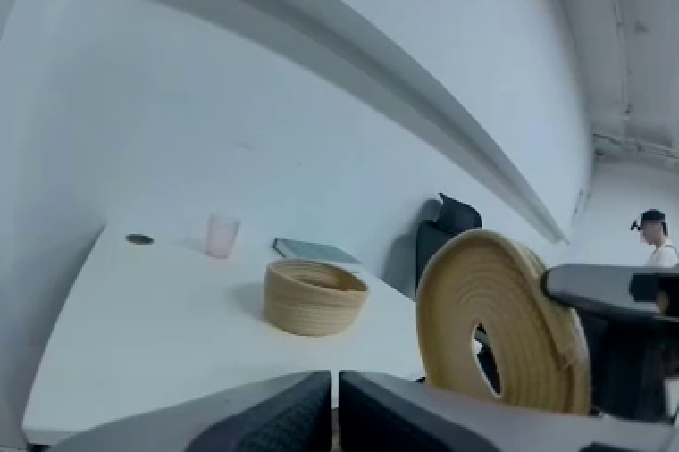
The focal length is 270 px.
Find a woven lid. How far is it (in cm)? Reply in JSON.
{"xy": [483, 279], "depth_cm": 21.9}
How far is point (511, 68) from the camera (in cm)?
114.0
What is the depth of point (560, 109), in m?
1.752
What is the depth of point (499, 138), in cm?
122.5
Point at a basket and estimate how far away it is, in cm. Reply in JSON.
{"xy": [310, 299], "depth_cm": 42.5}
